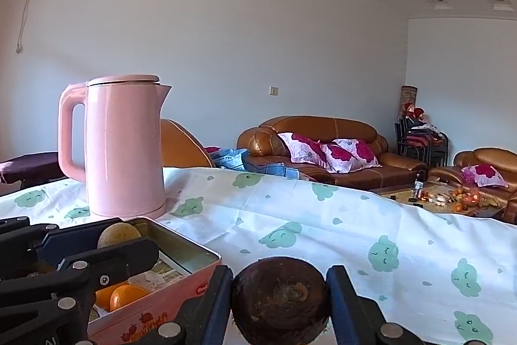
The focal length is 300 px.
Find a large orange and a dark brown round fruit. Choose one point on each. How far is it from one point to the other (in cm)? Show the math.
Large orange: at (128, 292), depth ~ 21.4 cm
Dark brown round fruit: at (280, 296), depth ~ 10.7 cm
Offset in the image plane ~ 13.1 cm
Depth offset = 21.4 - 10.7 = 10.7 cm
Distance = sqrt(offset in the image plane**2 + depth offset**2) = sqrt(13.1**2 + 10.7**2) = 16.9 cm
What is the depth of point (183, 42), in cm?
227.2
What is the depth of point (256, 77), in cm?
279.7
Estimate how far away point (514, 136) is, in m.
2.938
